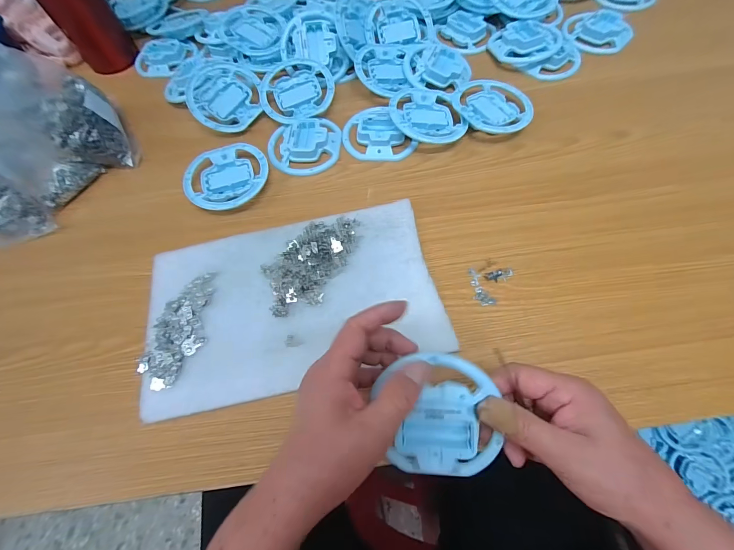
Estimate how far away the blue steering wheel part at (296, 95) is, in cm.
47.8
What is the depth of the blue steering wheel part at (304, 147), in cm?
45.1
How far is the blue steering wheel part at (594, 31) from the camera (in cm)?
52.2
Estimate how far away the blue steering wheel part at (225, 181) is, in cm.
43.2
